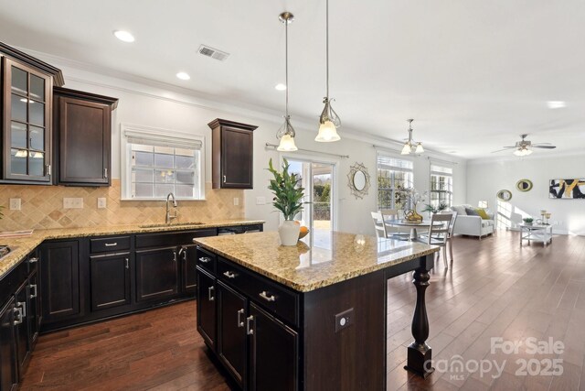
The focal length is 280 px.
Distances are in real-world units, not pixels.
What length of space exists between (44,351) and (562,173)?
40.8 ft

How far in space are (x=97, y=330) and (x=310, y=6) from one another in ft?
11.1

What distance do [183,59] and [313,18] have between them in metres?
1.51

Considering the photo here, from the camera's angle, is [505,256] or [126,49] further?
[505,256]

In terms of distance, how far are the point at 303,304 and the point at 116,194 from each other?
10.1 feet

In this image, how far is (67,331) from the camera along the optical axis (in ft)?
8.43

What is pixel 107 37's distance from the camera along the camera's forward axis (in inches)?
100.0

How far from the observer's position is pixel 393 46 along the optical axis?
2652 mm

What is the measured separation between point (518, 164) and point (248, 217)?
32.8 feet

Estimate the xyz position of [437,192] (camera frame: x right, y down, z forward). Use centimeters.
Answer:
(476, -9, 905)

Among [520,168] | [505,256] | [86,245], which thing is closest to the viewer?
[86,245]

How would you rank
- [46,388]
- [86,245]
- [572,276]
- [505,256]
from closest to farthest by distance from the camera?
[46,388]
[86,245]
[572,276]
[505,256]

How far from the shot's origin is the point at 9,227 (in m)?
2.70

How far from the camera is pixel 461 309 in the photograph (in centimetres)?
294

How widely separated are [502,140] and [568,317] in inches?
217

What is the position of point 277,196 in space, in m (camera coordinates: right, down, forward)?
(-0.10, 0.01, 1.90)

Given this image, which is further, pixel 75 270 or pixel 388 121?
pixel 388 121

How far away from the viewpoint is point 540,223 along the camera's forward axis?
7.26 m

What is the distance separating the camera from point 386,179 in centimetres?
721

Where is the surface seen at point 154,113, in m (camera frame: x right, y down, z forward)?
(-1.81, -1.07, 3.60)

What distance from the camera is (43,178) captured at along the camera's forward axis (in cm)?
250

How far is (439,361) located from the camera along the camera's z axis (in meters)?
2.06
